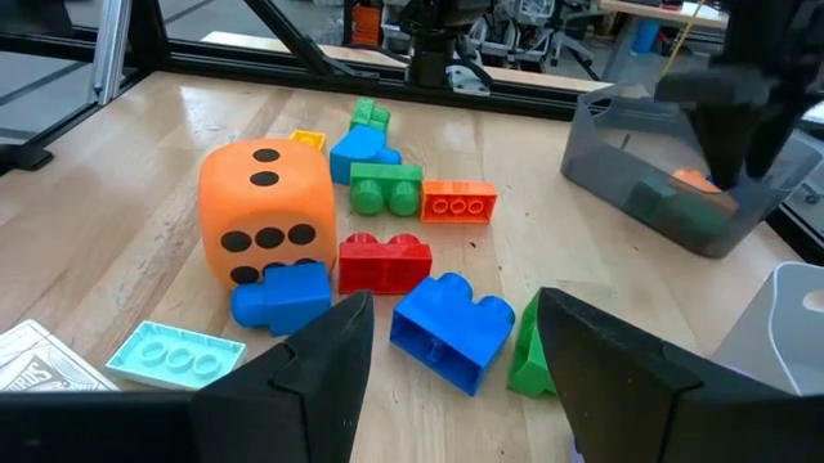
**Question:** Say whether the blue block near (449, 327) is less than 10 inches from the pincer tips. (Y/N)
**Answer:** Y.

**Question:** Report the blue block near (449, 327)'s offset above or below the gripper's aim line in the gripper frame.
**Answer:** 3.3 inches down.

